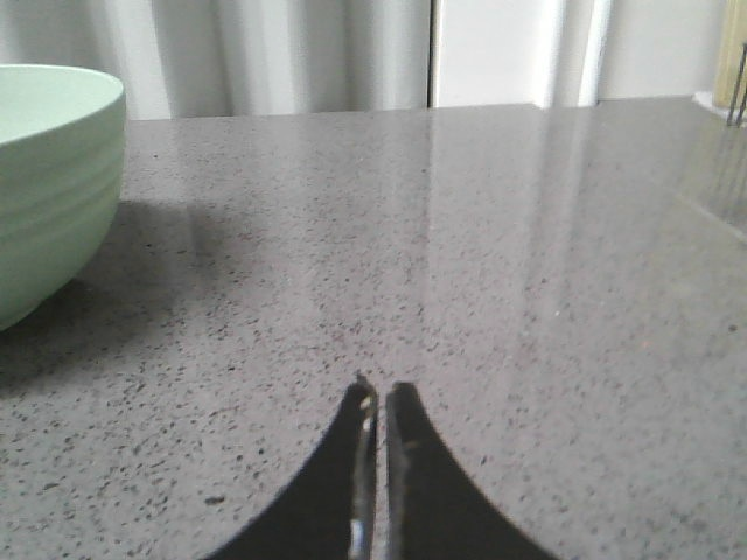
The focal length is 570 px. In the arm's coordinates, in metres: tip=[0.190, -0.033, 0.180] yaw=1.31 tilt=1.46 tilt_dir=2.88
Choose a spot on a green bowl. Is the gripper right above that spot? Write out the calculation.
Green bowl: pixel (47, 176)
Spot straight below the gripper: below the picture
Offset right in the picture: about -0.120 m
Offset up in the picture: about 0.116 m
Picture right, in the arm's axes = (cos(yaw), sin(yaw)) = (cos(1.31), sin(1.31)) = (0.258, 0.966)
Picture up, in the arm's axes = (-sin(yaw), cos(yaw)) = (-0.966, 0.258)
Move = offset right * picture right + offset up * picture up = -0.120 * (0.258, 0.966) + 0.116 * (-0.966, 0.258) = (-0.143, -0.086) m
New position = tip + move = (0.190, -0.033) + (-0.143, -0.086) = (0.047, -0.119) m
Length of the move = sqrt((-0.143)^2 + (-0.086)^2) = 0.167 m
Lined up (within 0.02 m)? 0.167 >= 0.02, so no
